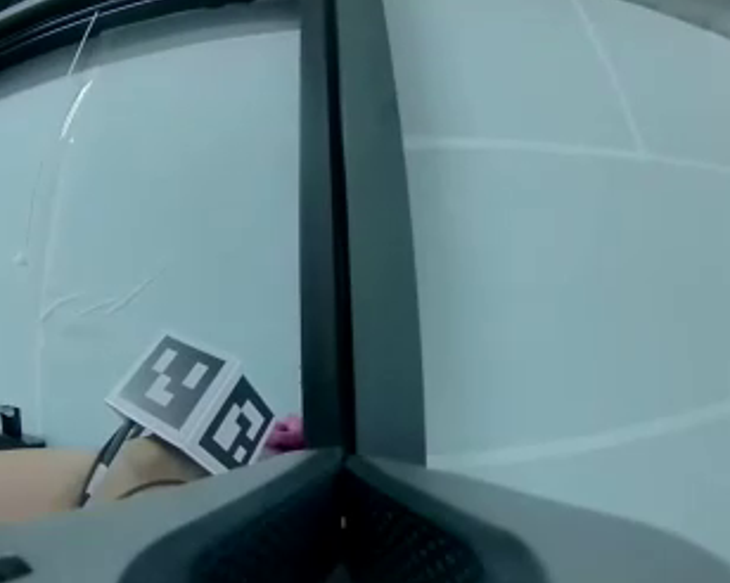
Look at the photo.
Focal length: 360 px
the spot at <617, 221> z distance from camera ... 45 cm
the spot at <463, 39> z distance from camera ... 50 cm
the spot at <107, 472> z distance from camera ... 16 cm
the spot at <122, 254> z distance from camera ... 41 cm
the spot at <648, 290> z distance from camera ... 43 cm
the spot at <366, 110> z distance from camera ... 35 cm
